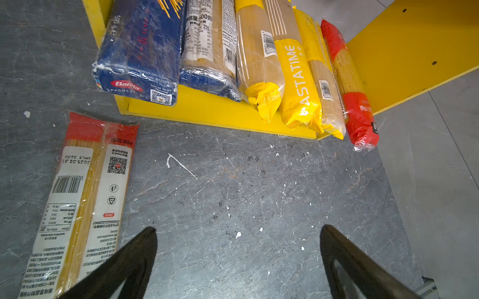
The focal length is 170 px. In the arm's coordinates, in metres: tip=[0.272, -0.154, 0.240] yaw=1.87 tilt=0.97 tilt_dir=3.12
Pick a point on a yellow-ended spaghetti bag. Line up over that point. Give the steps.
Yellow-ended spaghetti bag: at (260, 73)
Going straight down, the gripper lands at: (180, 230)
Error right in the image ≈ 0.049 m
Error up in the image ≈ 0.172 m
Image right, in the arm's axes = (cos(yaw), sin(yaw)) = (cos(1.87), sin(1.87)) = (-0.295, 0.956)
Image up, in the arm's axes = (-sin(yaw), cos(yaw)) = (-0.956, -0.295)
Move = error right × image right + error up × image up = 0.049 × (-0.295, 0.956) + 0.172 × (-0.956, -0.295) = (-0.179, -0.004) m
Target = tip + move = (0.272, -0.154) + (-0.179, -0.004) = (0.093, -0.158) m
Distance to move = √((-0.179)² + (-0.004)²) = 0.179 m
Already lined up (within 0.02 m)? 0.179 ≥ 0.02, so no
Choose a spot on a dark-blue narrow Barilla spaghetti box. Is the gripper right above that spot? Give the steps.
Dark-blue narrow Barilla spaghetti box: at (137, 63)
Going straight down, the gripper lands at: (180, 230)
Error right in the image ≈ -0.079 m
Error up in the image ≈ 0.129 m
Image right, in the arm's axes = (cos(yaw), sin(yaw)) = (cos(1.87), sin(1.87)) = (-0.295, 0.956)
Image up, in the arm's axes = (-sin(yaw), cos(yaw)) = (-0.956, -0.295)
Move = error right × image right + error up × image up = -0.079 × (-0.295, 0.956) + 0.129 × (-0.956, -0.295) = (-0.100, -0.114) m
Target = tip + move = (0.272, -0.154) + (-0.100, -0.114) = (0.172, -0.268) m
Distance to move = √((-0.100)² + (-0.114)²) = 0.152 m
Lined up (within 0.02 m)? 0.152 ≥ 0.02, so no
